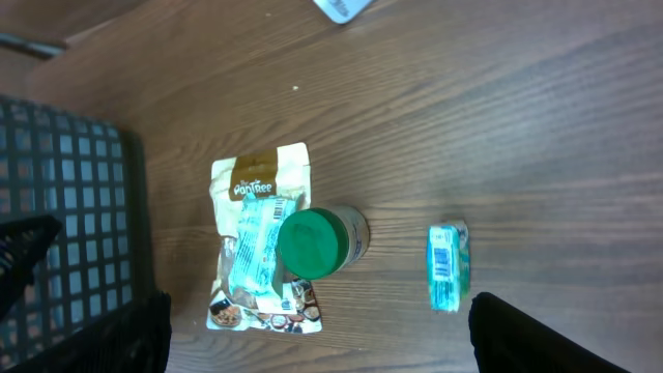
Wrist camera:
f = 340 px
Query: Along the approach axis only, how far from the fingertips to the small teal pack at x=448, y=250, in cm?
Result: 17 centimetres.
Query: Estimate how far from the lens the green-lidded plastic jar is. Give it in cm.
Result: 31 centimetres.
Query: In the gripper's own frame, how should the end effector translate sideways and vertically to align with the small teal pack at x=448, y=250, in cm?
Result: 10 centimetres right and 10 centimetres down.
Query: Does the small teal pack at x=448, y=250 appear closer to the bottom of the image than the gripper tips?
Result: No.
